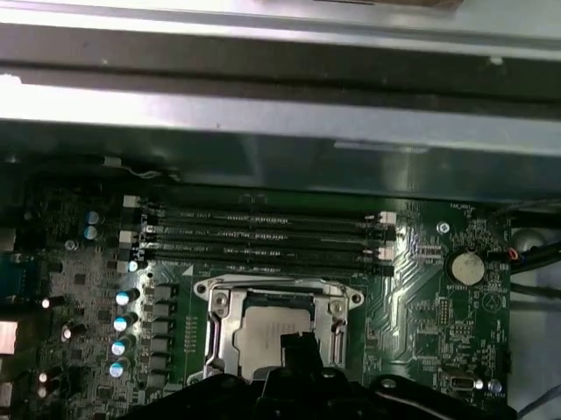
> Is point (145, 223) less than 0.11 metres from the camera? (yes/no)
no
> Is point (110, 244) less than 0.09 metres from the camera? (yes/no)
no
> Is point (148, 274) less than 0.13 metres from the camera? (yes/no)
no
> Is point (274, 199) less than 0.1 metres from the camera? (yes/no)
no
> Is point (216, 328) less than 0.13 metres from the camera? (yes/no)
no
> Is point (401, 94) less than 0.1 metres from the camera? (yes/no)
yes
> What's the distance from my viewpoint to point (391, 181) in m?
About 0.167 metres from the camera.
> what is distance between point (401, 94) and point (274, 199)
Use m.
Somewhere around 0.150 metres.
